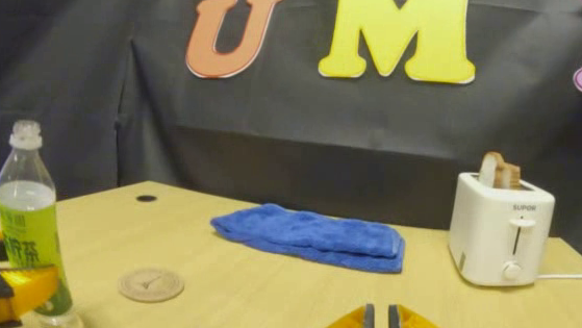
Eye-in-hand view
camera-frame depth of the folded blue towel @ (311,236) 22.4 inches
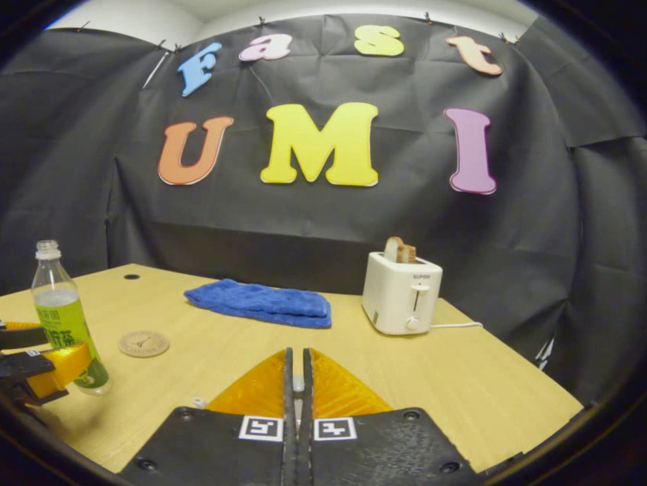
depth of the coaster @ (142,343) 11.8 inches
